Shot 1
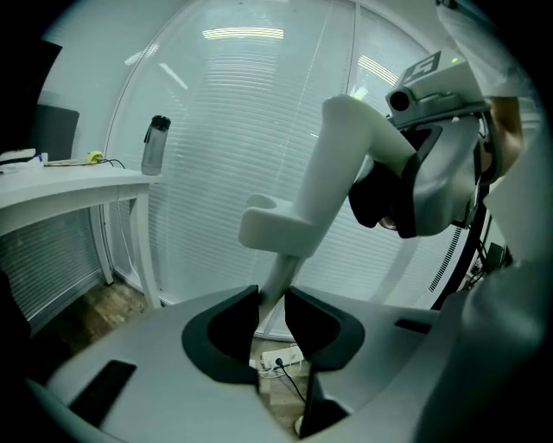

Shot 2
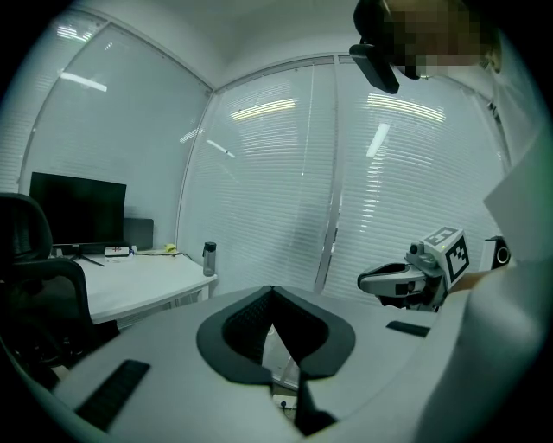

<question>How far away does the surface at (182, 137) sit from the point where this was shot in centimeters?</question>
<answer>87.8 cm</answer>
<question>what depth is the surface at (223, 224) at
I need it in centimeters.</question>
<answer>81.3 cm</answer>
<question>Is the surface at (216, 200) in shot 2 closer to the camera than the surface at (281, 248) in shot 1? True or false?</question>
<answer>false</answer>
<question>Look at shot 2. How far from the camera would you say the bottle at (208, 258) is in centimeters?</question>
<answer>70.5 cm</answer>
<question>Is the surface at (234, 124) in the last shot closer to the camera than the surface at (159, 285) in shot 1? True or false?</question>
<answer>false</answer>
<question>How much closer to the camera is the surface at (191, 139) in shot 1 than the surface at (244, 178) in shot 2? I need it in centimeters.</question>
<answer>35.0 cm</answer>
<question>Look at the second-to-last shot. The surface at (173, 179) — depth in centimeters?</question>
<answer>44.1 cm</answer>
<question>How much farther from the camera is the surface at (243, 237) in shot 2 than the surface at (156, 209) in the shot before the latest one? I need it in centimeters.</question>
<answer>27.5 cm</answer>
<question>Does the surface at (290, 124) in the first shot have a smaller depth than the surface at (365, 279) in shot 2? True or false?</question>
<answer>false</answer>
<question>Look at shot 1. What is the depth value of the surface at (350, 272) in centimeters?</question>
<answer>52.9 cm</answer>
